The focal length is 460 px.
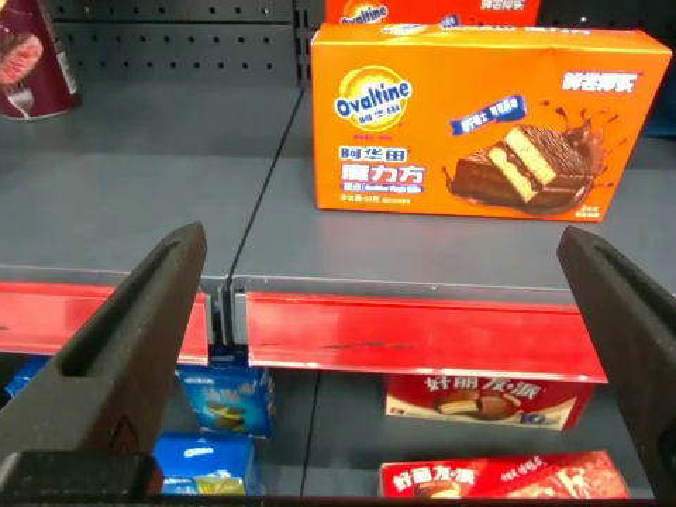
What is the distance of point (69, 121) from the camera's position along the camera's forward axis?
40.6 centimetres

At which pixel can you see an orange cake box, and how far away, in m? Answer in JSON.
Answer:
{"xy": [489, 120], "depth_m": 0.245}

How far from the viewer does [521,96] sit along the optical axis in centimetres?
23.6

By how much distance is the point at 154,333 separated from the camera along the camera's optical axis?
91 millimetres

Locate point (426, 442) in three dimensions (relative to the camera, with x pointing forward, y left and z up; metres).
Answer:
(0.606, -0.117, -0.252)

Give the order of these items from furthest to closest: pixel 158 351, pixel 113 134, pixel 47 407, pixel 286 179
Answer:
1. pixel 113 134
2. pixel 286 179
3. pixel 158 351
4. pixel 47 407

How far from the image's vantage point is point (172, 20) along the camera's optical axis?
448 mm

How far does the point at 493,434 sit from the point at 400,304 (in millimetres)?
468

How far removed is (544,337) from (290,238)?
0.486 feet

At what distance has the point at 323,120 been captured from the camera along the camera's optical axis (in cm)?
25.6

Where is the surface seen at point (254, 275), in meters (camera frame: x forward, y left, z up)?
(0.246, 0.044, -0.012)

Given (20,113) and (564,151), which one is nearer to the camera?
(564,151)

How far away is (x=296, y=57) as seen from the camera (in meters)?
0.45

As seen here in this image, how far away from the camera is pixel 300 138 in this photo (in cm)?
37.0

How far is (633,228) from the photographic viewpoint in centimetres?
26.9

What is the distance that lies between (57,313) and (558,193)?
292 millimetres

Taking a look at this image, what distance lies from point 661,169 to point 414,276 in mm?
220

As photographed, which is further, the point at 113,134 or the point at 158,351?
the point at 113,134
